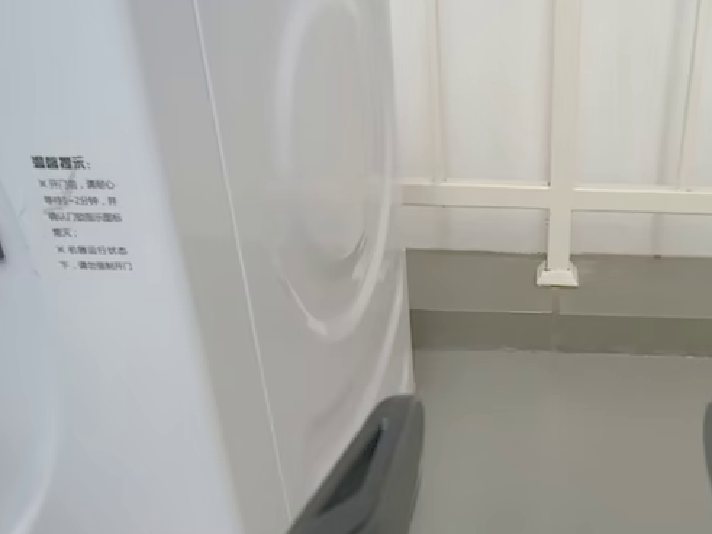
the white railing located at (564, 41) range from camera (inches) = 36.3
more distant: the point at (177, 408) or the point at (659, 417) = point at (659, 417)
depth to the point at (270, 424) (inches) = 15.0
